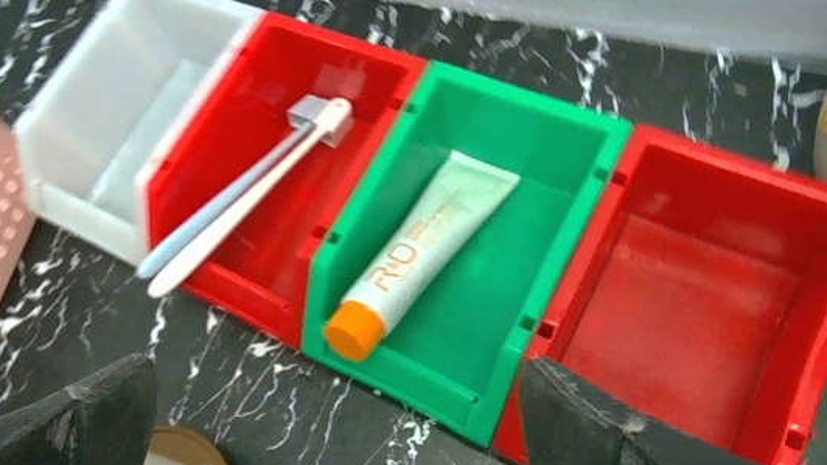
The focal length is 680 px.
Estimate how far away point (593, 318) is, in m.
0.39
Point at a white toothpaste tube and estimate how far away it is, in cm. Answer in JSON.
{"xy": [471, 185], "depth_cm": 42.7}
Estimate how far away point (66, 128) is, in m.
0.46
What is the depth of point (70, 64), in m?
0.45
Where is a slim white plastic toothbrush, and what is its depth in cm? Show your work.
Position in the image: (333, 118)
Edge pixels: (157, 297), (350, 105)
Span in the image = √((350 − 157)² + (297 − 105)²) = 272 px
Physical span ≈ 18.2 cm
Depth = focal length × physical span ÷ span in the image = 680 × 18.2 ÷ 272 = 45.5 cm
